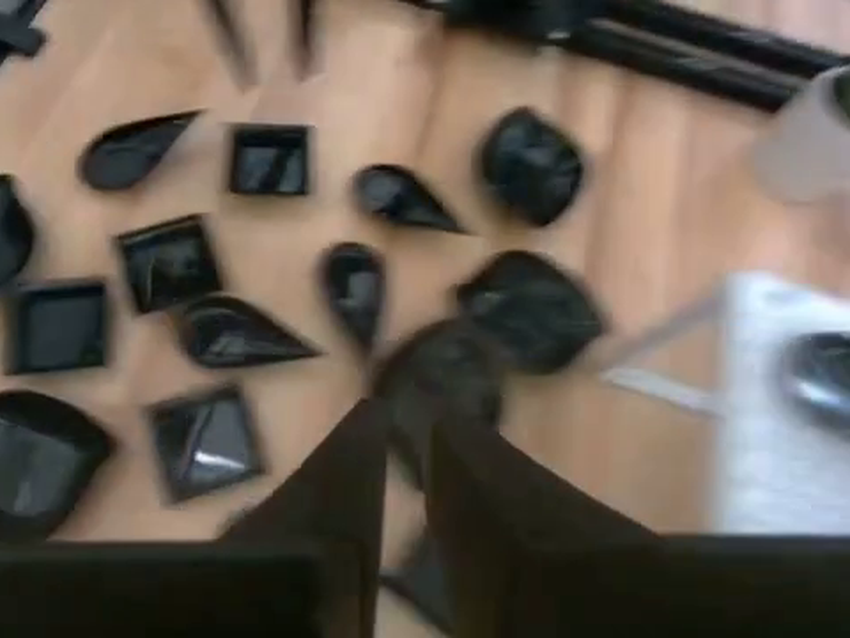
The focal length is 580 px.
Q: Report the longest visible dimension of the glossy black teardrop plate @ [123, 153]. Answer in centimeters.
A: 9 centimeters
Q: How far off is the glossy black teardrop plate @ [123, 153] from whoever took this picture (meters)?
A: 0.41 meters
